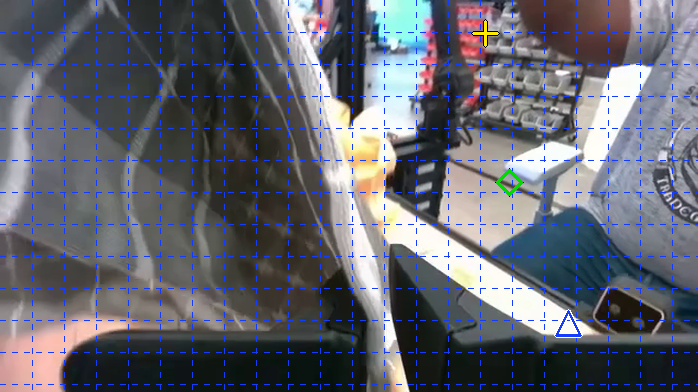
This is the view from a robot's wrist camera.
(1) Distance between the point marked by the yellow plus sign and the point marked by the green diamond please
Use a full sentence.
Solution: The distance from the point marked by the yellow plus sign to the point marked by the green diamond is 1.69 m.
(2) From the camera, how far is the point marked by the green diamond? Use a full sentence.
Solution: The camera is separated from the point marked by the green diamond by 2.29 m.
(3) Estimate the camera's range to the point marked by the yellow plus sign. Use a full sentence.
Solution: The distance between the lens and the point marked by the yellow plus sign is 3.20 m.
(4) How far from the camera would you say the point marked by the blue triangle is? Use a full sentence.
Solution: The point marked by the blue triangle has a depth from the camera of 0.34 m.
